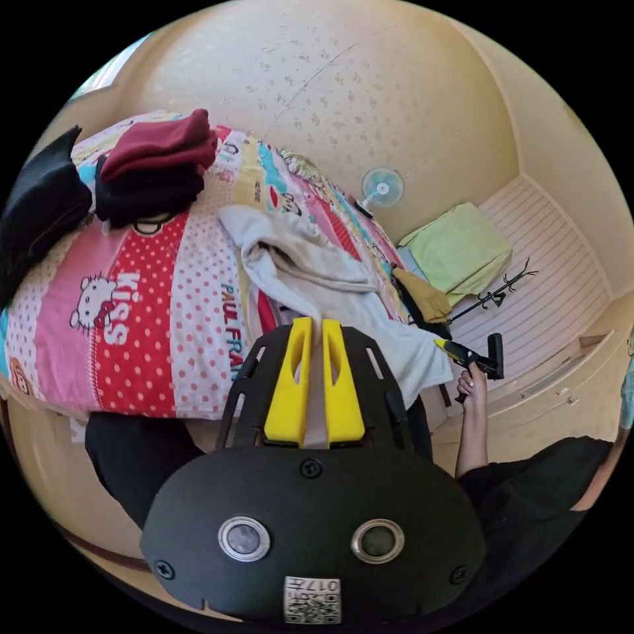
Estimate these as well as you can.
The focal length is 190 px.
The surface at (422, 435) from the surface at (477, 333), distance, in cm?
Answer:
approx 196.8 centimetres
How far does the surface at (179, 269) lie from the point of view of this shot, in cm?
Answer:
It's about 22.6 centimetres away.
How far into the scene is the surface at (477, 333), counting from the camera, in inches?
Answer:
Roughly 65.2 inches from the viewpoint.
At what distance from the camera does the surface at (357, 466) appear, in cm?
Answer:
The camera is 4.6 centimetres from the surface at (357, 466).
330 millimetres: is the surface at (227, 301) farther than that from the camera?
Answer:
No.
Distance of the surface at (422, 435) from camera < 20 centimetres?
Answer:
No.
